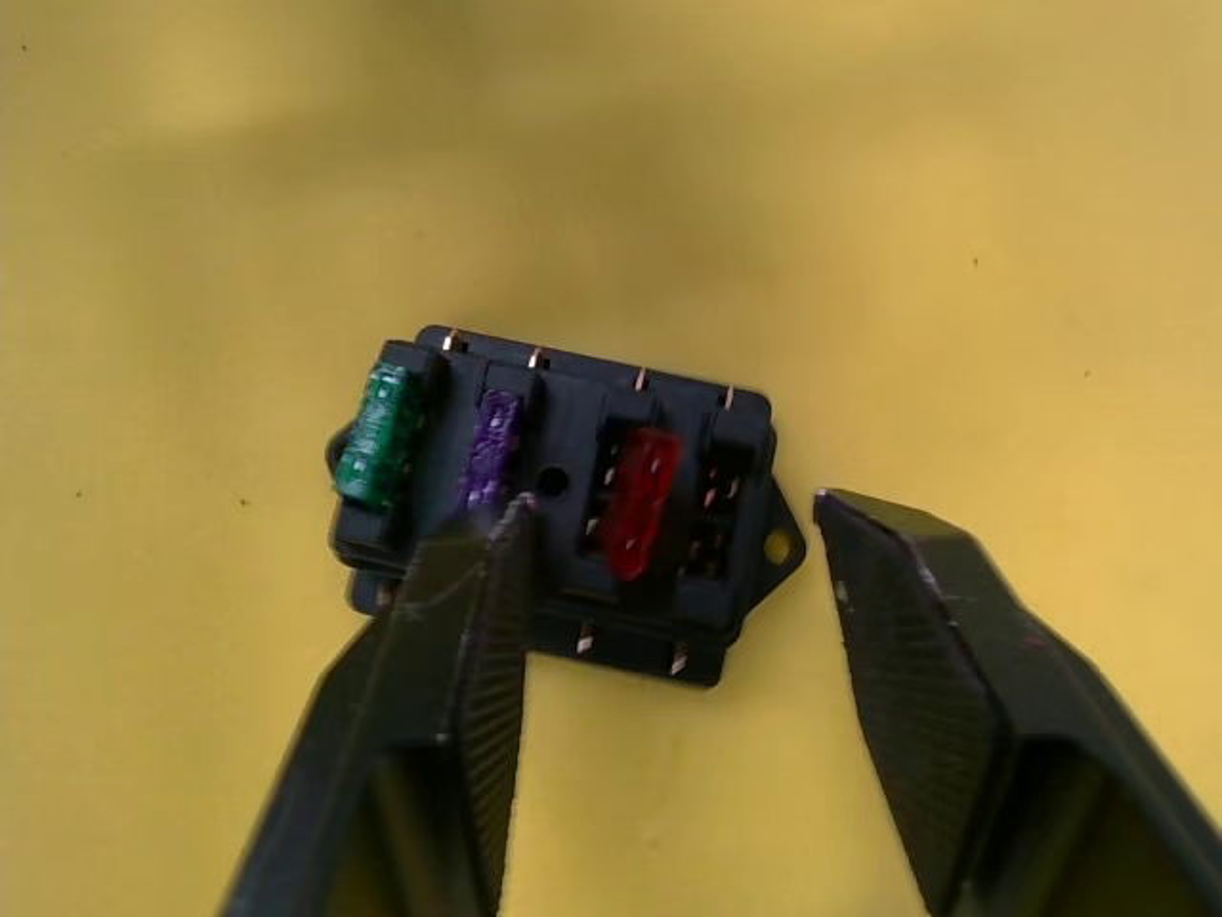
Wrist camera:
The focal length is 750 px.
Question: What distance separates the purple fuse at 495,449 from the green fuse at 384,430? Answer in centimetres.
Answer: 1.7 centimetres

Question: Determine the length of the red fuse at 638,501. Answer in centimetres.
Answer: 2.2 centimetres

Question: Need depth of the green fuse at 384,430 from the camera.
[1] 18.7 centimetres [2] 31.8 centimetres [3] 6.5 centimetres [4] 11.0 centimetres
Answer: [4] 11.0 centimetres

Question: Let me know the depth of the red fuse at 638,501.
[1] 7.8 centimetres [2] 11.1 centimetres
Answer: [2] 11.1 centimetres

